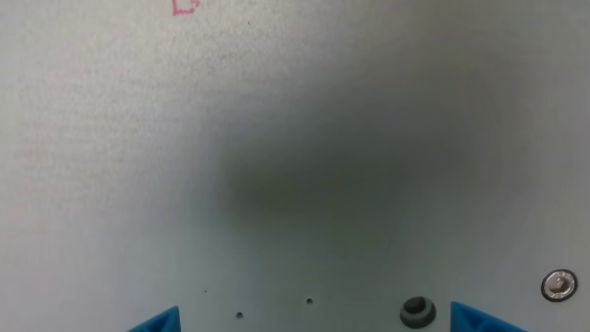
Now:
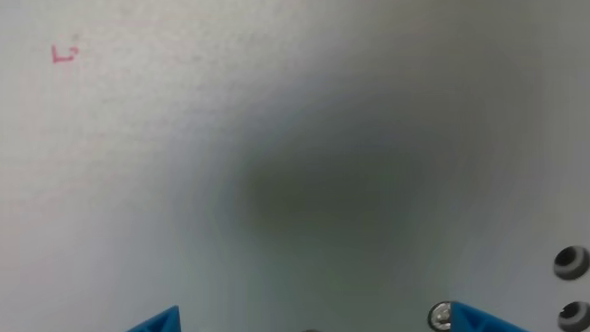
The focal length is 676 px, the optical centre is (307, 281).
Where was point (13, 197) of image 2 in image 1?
[127, 154]
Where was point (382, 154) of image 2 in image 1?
[509, 113]
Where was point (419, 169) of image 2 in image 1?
[546, 129]
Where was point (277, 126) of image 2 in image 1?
[403, 83]
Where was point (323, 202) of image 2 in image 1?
[443, 164]
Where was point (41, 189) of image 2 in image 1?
[156, 146]
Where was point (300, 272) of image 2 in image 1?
[412, 236]
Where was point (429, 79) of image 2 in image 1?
[565, 35]
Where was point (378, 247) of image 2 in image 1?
[495, 212]
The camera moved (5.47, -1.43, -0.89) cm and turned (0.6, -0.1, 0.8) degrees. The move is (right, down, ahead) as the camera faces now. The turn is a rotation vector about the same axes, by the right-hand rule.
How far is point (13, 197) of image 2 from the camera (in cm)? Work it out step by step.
In image 1: (127, 154)
Lens distortion: small
Without the rotation = (127, 154) rotated by (-0.6, 0.1, -0.8) degrees = (127, 164)
Shift in x = 127 - 13 = 114 px
Pixels from centre = 127 - 307 = -180 px
Depth = (focal length * move right - pixels from centre * move ahead) / shift = (676 * 5.47 - (-180) * (-0.89)) / 114 = (3697.72 - 160.2) / 114 = 3537.52 / 114 = 31.0 cm
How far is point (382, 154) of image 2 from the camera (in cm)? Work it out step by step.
In image 1: (509, 113)
Lens distortion: small
Without the rotation = (509, 113) rotated by (-0.6, 0.1, -0.8) degrees = (507, 118)
Shift in x = 507 - 382 = 125 px
Pixels from centre = 507 - 307 = 200 px
Depth = (focal length * move right - pixels from centre * move ahead) / shift = (676 * 5.47 - 200 * (-0.89)) / 125 = (3697.72 - (-178)) / 125 = 3875.72 / 125 = 31.0 cm
